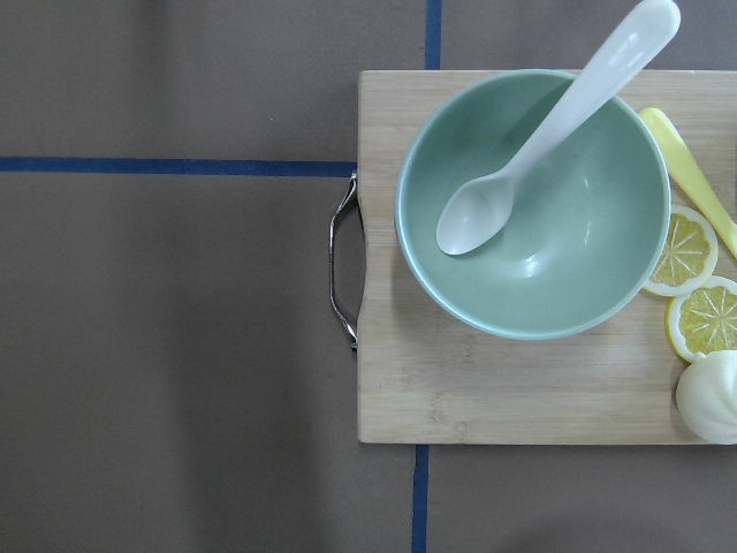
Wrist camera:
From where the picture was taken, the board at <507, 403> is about 34.4 cm away.
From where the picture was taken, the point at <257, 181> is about 35.4 cm away.
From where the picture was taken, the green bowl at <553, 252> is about 31.2 cm away.
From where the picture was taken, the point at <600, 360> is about 34.2 cm away.
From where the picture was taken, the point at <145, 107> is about 35.3 cm away.
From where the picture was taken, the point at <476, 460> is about 35.8 cm away.
